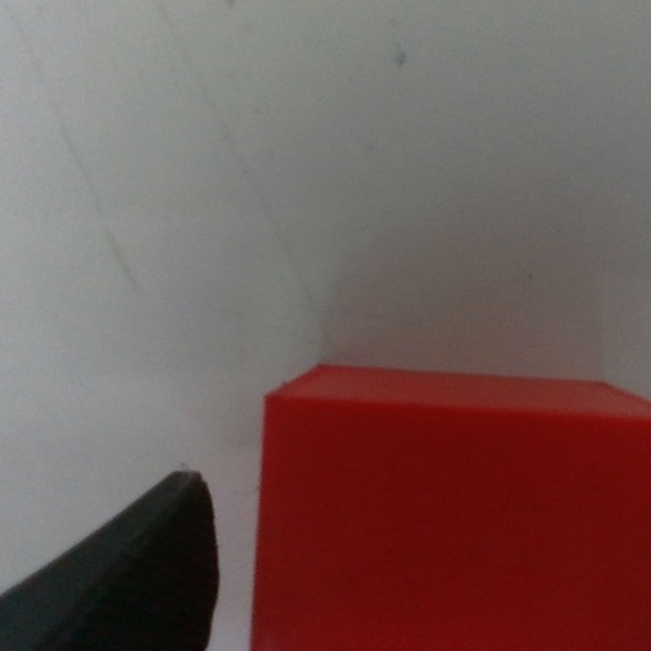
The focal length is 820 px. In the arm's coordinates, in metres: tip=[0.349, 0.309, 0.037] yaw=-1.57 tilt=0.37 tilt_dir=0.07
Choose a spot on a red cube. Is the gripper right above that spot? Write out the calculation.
Red cube: pixel (480, 516)
Spot straight below the gripper: (459, 541)
Offset right in the image ≈ 0.002 m
Offset up in the image ≈ 0.008 m
Image right, in the arm's axes = (cos(yaw), sin(yaw)) = (cos(-1.57), sin(-1.57)) = (0.001, -1.000)
Image up, in the arm's axes = (-sin(yaw), cos(yaw)) = (1.000, 0.001)
Move = offset right * image right + offset up * image up = 0.002 * (0.001, -1.000) + 0.008 * (1.000, 0.001) = (0.008, -0.002) m
Target = tip + move = (0.349, 0.309) + (0.008, -0.002) = (0.357, 0.307) m
Length of the move = sqrt(0.008^2 + (-0.002)^2) = 0.008 m
Lined up (within 0.02 m)? 0.008 < 0.02, so yes
